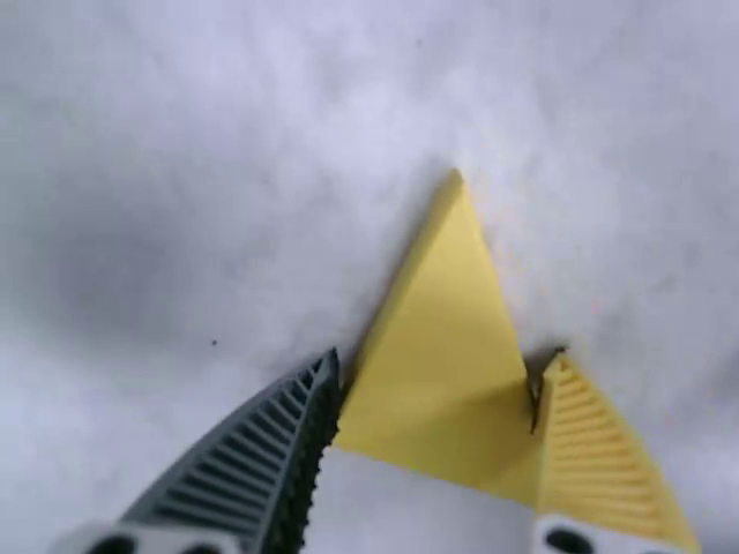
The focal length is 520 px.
How much more distant from the viewpoint is the surface at (405, 458) than the surface at (223, 427)? -> That's about 2.3 cm.
How far away from the viewer does the yellow triangle at (445, 313) sit? -> Approximately 10.5 cm.
Estimate the true distance between the yellow triangle at (445, 313) and the surface at (598, 159). -> Best guess: 4.0 cm.
what depth is the surface at (207, 139) at -> Roughly 9.8 cm.
The surface at (316, 256) and the surface at (111, 486): distance? -> I get 9.3 cm.
I need the actual distance from the surface at (405, 458) to the surface at (223, 427), not the on-screen one. -> It's about 4.5 cm.
How far away does the surface at (111, 486) sit from the point where this was shot? -> Looks like 14.3 cm.
The surface at (532, 232) is how far from the camera? -> I'd say 10.4 cm.
